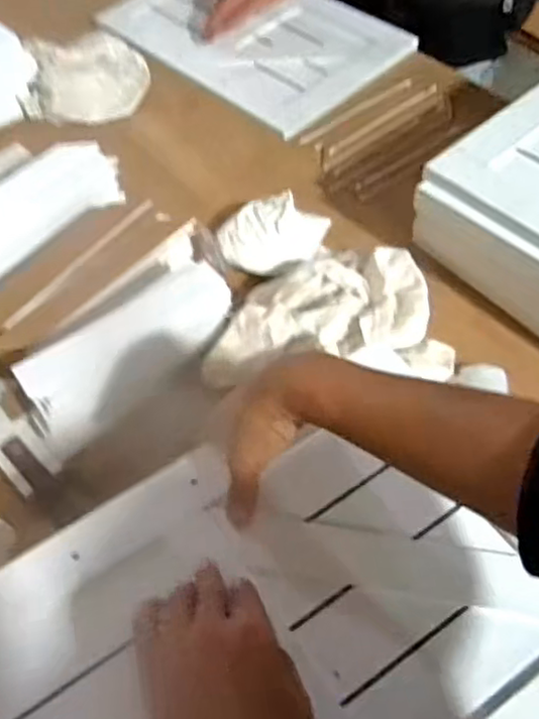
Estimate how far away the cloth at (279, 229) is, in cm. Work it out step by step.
Endpoints: (222, 263), (328, 218)
Actual size ~ 12.9 cm
Size in pixels = sqrt((328 - 222)**2 + (263 - 218)**2) = 115 px
Focal length ~ 660 px
Distance = focal length * actual size / size in pixels = 660 * 12.9 / 115 = 74.0 cm
